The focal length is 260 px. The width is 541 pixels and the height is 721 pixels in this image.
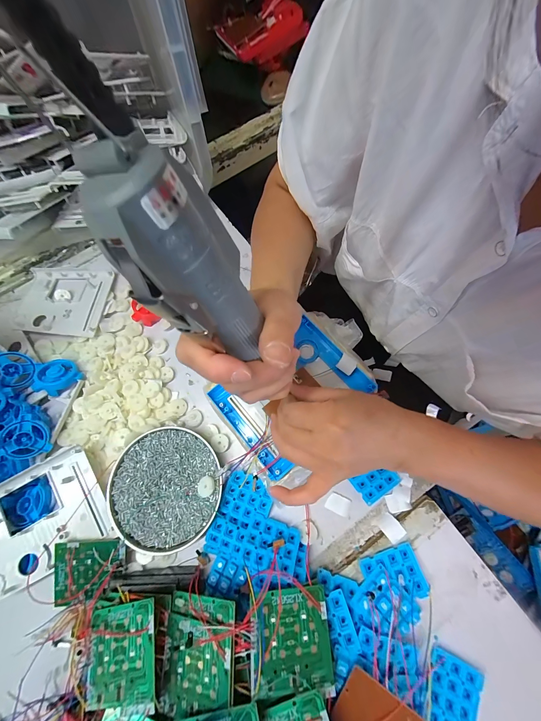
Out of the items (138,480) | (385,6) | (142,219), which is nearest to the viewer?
(142,219)

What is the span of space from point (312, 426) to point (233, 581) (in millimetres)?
221

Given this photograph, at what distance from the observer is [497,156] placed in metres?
0.16

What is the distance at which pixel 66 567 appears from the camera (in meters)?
0.29

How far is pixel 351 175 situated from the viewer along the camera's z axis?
26.8 cm

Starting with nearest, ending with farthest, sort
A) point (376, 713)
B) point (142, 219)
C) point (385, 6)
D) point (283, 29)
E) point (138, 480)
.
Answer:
point (142, 219) < point (385, 6) < point (376, 713) < point (138, 480) < point (283, 29)

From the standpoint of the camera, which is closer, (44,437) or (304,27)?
(44,437)

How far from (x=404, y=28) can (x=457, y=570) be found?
48.1 cm

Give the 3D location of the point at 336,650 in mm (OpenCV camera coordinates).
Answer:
(63, 278, 251)

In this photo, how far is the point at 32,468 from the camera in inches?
12.28

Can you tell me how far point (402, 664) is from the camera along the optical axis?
24.7cm

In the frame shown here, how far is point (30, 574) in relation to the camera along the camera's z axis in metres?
0.29

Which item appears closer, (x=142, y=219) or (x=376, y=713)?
(x=142, y=219)

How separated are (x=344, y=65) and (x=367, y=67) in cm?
2.4

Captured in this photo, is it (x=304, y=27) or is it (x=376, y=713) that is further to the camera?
(x=304, y=27)

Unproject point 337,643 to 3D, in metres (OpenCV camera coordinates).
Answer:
(0.065, 0.274, 0.253)

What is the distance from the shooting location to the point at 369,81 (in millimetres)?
204

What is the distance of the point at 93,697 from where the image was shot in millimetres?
232

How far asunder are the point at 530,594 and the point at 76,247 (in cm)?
106.8

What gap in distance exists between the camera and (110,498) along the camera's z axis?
315mm

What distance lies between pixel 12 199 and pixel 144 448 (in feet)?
1.35

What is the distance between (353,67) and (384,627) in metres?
0.50

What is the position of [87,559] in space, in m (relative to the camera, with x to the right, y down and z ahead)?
(-0.208, 0.226, 0.297)
